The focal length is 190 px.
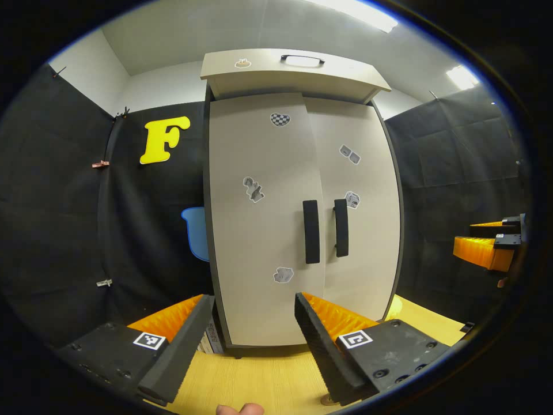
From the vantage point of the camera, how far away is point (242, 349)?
0.405 metres

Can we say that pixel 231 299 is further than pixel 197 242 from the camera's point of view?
No

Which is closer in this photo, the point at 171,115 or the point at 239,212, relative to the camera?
the point at 239,212

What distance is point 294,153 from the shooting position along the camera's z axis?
16.32 inches

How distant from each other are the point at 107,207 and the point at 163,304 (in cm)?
66.5

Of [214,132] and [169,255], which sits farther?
[169,255]

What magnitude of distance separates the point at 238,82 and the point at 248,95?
0.075 metres

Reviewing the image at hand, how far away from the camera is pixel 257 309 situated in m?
0.394

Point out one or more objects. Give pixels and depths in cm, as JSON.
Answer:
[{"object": "cabinet", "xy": [298, 219], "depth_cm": 40.8}]

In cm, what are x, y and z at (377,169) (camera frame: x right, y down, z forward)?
(27.3, -11.4, 43.0)

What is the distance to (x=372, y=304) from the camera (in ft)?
1.363

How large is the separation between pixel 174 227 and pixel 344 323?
889 mm

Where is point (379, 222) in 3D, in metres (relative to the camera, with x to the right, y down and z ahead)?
(0.271, 0.043, 0.425)

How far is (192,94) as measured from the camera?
89.3 cm

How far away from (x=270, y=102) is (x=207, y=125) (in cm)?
18.1

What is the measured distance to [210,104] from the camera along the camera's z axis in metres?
0.413

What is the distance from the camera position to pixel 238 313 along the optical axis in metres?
0.390

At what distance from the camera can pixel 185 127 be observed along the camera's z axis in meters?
0.855
